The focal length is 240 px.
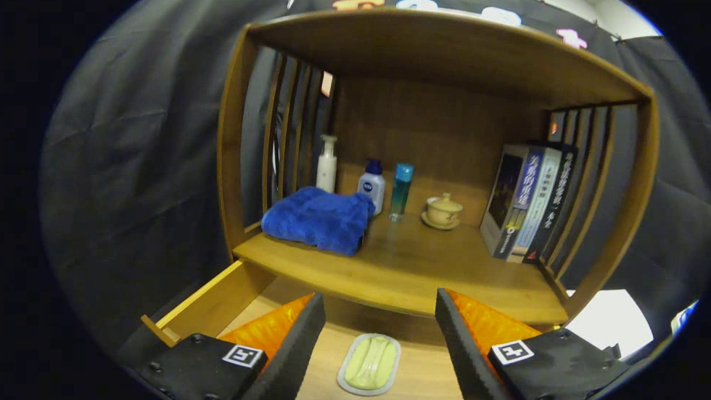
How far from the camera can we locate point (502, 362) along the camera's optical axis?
51 mm

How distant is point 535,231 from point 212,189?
3.737ft

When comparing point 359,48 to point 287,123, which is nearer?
point 359,48

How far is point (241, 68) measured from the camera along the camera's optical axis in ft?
0.847

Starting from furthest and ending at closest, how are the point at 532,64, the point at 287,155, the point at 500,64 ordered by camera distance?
the point at 287,155, the point at 500,64, the point at 532,64

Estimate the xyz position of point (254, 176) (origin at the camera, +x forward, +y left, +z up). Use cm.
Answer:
(112.5, 51.6, 13.8)

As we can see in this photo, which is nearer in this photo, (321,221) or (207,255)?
(321,221)

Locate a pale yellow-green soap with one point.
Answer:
[370,362]

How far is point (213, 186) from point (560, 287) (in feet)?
3.952

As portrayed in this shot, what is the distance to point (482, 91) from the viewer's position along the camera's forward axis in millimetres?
436

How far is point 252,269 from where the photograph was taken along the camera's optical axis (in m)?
0.365

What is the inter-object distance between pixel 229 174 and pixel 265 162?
9.3 cm

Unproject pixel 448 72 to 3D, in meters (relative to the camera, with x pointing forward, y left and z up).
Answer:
(0.371, -0.172, 0.284)

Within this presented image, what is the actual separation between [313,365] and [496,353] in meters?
0.302

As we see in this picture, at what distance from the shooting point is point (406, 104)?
1.715 feet

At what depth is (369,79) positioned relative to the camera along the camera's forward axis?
528 mm

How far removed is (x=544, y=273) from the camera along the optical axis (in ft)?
1.045

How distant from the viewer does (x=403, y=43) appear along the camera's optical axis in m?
0.267
